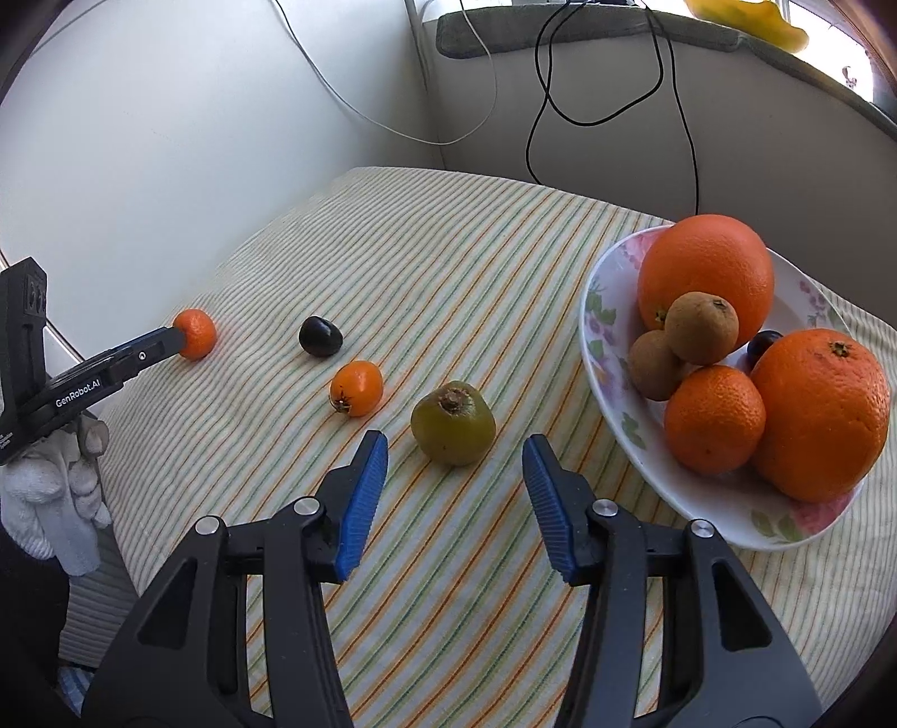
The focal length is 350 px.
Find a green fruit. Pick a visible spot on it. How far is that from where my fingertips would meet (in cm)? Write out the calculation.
Where the fingertips would meet: at (454, 449), depth ≈ 12.9 cm
Green fruit: at (453, 423), depth ≈ 12.3 cm
Forward = object depth − fingertip depth = 12.3 − 12.9 = -0.6 cm
Right of the fingertips ≈ 0.0 cm
Down from the fingertips ≈ -1.1 cm
Total distance = √(forward² + right² + down²) = √((-0.6)² + 0.0² + (-1.1)²) = 1.3 cm
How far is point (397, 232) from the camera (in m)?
0.261
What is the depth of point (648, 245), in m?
0.160
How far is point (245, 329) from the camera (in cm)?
22.4
